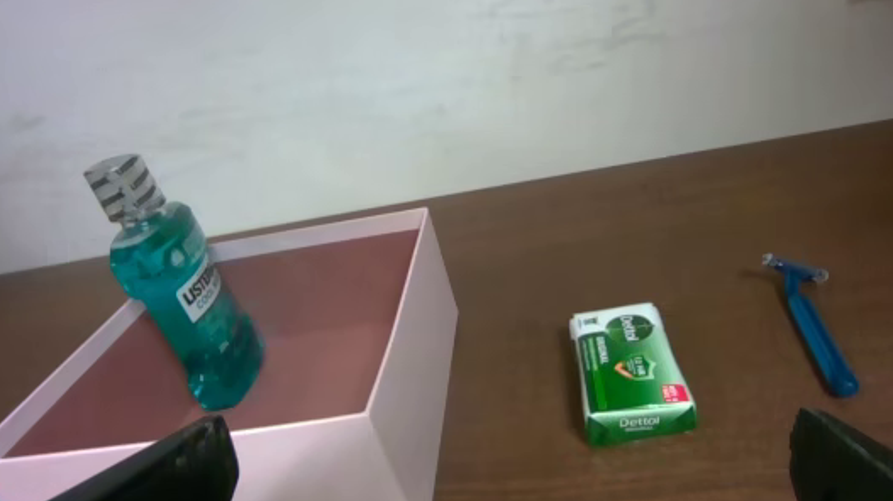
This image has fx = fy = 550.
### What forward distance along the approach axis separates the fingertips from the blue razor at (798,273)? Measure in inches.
10.3 in

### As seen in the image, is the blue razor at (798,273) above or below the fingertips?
above

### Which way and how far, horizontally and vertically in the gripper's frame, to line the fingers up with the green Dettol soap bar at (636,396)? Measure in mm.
right by 71 mm; down by 122 mm

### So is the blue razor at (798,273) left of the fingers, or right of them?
right

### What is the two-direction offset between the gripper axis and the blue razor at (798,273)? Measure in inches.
right by 8.0 in; down by 4.1 in

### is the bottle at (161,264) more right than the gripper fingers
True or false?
false

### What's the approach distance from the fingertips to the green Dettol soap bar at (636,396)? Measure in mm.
157 mm

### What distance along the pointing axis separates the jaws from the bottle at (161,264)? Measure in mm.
219 mm

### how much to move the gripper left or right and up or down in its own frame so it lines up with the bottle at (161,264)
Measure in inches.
left by 8.0 in; down by 3.0 in

